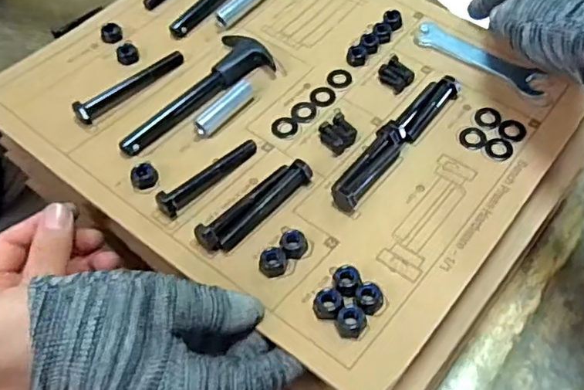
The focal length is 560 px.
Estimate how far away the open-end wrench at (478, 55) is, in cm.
43.9
